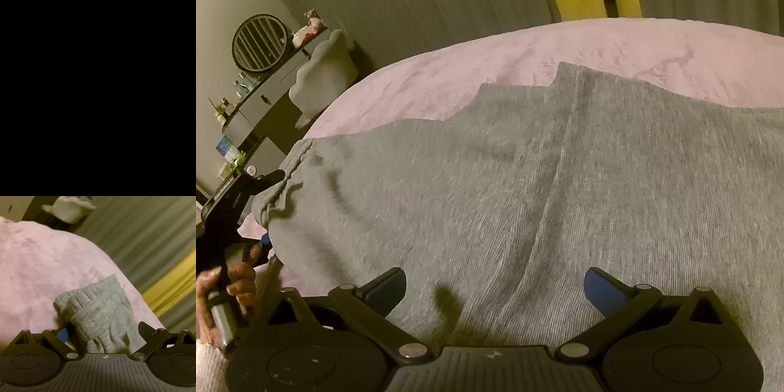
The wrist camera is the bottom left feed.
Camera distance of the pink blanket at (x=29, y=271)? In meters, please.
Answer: 0.18m.
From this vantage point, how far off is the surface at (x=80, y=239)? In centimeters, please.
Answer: 46cm.
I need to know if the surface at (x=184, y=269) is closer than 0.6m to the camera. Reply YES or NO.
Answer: NO.
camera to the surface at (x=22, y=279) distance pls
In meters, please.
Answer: 0.15m.
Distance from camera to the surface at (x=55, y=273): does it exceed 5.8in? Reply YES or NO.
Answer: YES.
